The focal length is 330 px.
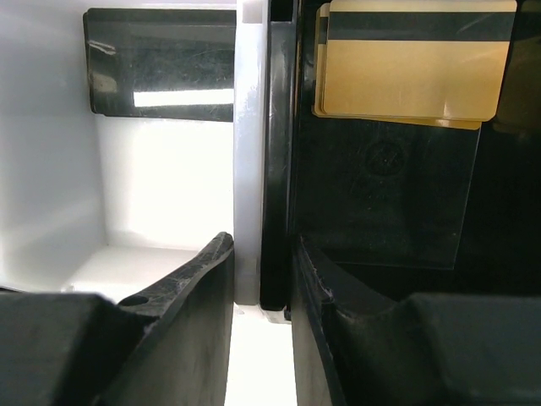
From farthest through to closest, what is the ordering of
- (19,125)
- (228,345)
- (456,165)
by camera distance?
1. (456,165)
2. (19,125)
3. (228,345)

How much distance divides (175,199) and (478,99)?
18.0cm

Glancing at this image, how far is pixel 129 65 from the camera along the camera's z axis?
0.186m

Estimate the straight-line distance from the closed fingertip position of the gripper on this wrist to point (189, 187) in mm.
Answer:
74

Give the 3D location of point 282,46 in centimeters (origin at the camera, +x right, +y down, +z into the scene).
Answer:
(0.5, -4.9, 10.6)

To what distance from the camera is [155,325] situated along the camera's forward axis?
1.67 inches

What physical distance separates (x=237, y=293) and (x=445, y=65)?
0.500 ft

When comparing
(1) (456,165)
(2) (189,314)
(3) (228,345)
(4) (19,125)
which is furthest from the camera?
(1) (456,165)

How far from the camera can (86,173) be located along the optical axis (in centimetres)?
19.9

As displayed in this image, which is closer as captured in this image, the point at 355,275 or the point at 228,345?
the point at 228,345

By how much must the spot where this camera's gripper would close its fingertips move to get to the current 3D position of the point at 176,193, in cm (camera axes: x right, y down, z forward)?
(-5.4, -2.3, 5.4)

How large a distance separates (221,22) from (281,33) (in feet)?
0.275

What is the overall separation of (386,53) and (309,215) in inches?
3.78

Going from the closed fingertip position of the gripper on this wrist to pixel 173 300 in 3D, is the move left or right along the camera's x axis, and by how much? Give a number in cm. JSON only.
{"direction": "left", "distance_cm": 1.8}

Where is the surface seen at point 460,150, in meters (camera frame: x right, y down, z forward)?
(0.109, -0.028, 0.187)

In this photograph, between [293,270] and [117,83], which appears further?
[117,83]

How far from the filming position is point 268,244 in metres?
0.123

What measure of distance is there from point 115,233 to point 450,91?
0.712ft

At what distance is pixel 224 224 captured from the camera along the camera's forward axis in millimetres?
209

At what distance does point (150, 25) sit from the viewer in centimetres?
17.7

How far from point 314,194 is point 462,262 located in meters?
0.101

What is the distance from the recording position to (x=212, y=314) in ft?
0.271

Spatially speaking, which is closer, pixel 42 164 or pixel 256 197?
pixel 256 197

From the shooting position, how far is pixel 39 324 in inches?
1.24

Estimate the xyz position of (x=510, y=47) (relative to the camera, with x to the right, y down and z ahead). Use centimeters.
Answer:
(11.5, -7.2, 15.6)

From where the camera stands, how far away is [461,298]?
33 millimetres

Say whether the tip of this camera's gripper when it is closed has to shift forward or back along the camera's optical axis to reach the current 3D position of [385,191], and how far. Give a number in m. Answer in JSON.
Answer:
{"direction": "forward", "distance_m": 0.041}
